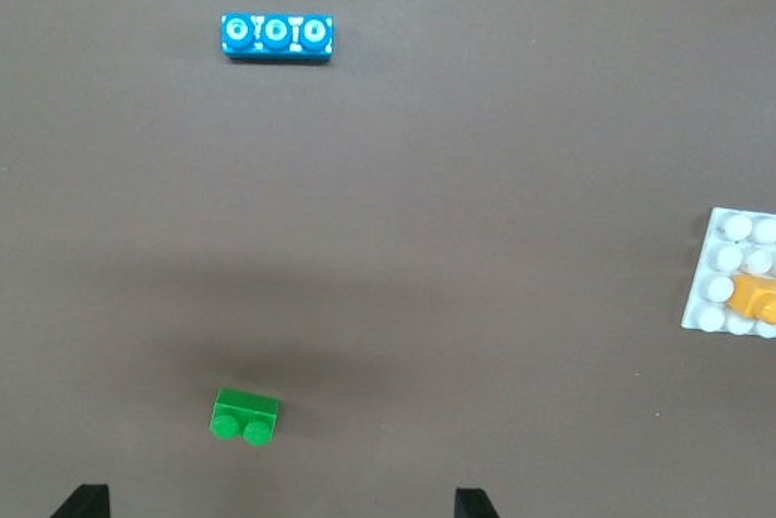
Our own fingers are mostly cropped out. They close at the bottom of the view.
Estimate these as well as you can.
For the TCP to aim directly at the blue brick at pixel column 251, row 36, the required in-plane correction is 4.9cm left and 23.6cm up.
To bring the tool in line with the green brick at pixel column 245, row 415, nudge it left.
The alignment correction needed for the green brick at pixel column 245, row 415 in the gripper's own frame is 6.7cm left and 11.0cm down.
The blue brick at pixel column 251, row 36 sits 48.4cm from the camera.
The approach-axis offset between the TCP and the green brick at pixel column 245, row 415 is 41.1cm.
